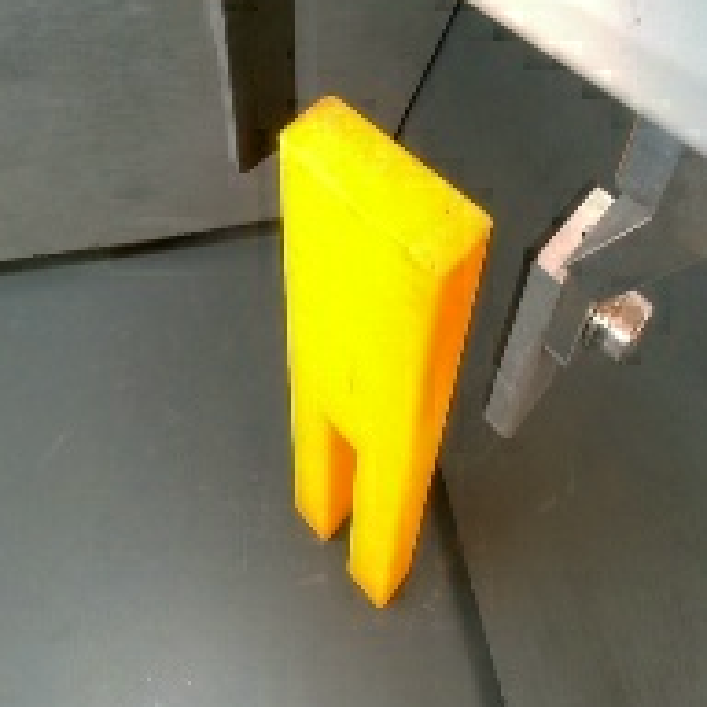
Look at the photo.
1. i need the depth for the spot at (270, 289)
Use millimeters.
322 mm
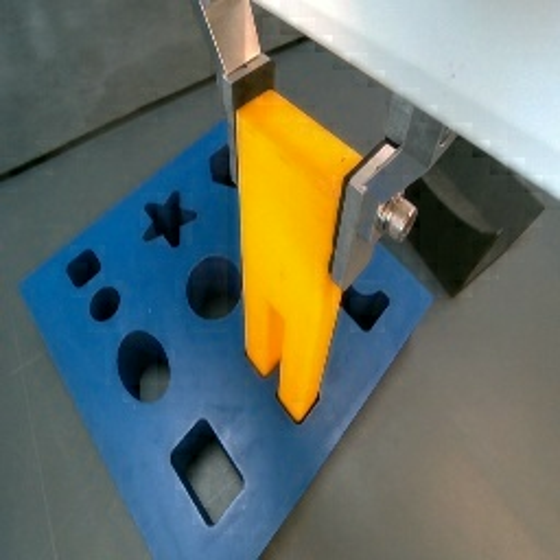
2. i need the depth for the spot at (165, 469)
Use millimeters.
214 mm
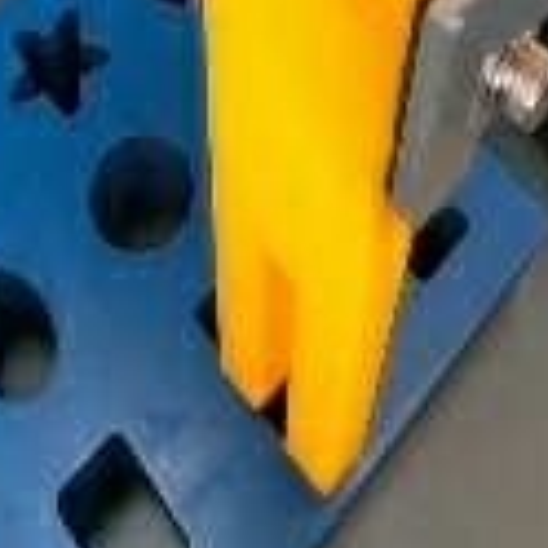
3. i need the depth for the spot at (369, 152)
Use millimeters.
132 mm
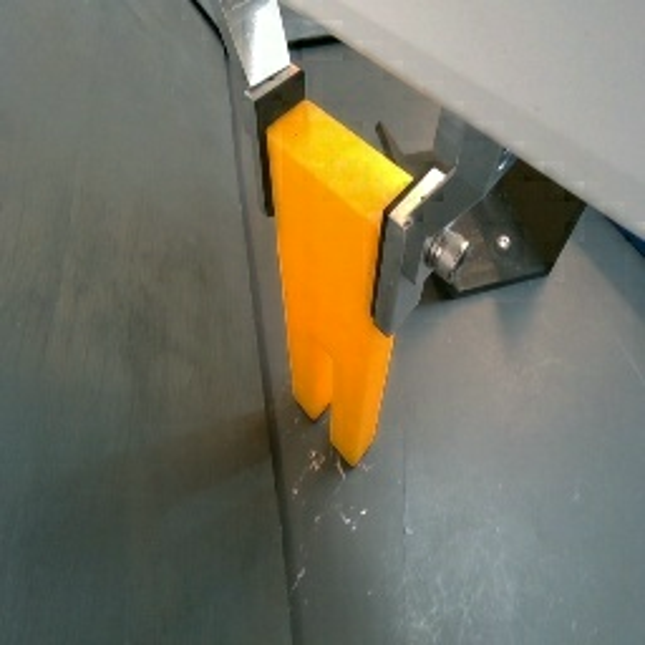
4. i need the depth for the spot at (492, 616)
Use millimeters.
204 mm
